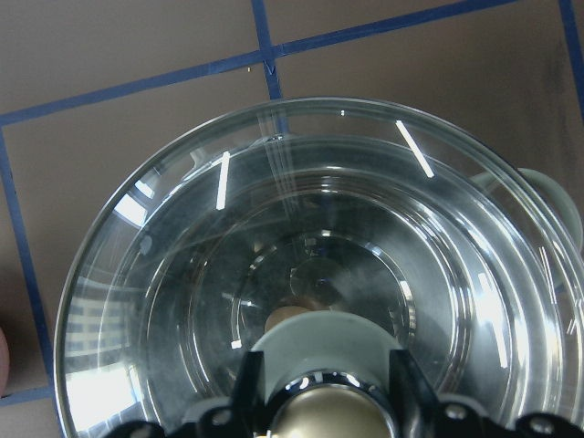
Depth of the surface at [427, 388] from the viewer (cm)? 12.6
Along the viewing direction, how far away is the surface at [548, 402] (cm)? 20.3
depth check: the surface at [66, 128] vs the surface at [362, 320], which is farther surface at [66, 128]
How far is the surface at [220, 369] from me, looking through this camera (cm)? 28.3
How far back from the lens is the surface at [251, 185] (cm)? 25.0
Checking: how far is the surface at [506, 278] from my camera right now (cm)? 22.1
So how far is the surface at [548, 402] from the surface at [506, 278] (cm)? 6.2
